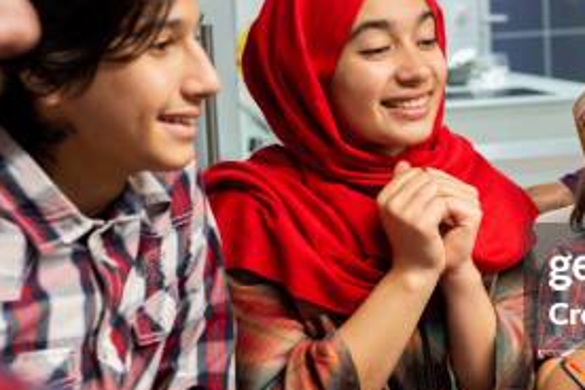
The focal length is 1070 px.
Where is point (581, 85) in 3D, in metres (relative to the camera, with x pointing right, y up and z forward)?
(0.91, 0.34, 3.29)

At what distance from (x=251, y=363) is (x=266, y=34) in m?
0.42

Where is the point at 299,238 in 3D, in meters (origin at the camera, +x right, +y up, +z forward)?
(0.01, -0.05, 1.24)

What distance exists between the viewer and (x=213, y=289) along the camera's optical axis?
3.97 ft

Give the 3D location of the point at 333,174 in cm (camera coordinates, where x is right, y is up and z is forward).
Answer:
(5, 2, 131)

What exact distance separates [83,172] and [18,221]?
9cm

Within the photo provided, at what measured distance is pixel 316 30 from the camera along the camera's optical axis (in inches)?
50.4

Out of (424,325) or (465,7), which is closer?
(424,325)

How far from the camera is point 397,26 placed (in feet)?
4.13

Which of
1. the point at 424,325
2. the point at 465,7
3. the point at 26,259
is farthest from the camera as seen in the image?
the point at 465,7

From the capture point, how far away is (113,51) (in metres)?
1.08

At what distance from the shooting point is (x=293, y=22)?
4.26 feet

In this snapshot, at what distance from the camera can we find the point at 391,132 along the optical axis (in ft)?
4.13

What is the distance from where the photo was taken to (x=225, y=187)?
1.35m

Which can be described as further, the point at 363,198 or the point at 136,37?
the point at 363,198

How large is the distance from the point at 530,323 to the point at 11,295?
1.88 ft

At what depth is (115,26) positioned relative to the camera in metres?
1.07

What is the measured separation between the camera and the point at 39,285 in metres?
1.08

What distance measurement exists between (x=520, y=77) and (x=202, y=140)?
238 centimetres

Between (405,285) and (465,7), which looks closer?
(405,285)

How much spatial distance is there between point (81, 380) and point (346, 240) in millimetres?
343

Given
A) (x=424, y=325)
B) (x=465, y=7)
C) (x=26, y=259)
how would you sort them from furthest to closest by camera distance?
(x=465, y=7)
(x=424, y=325)
(x=26, y=259)

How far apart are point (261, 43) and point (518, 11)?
433 cm
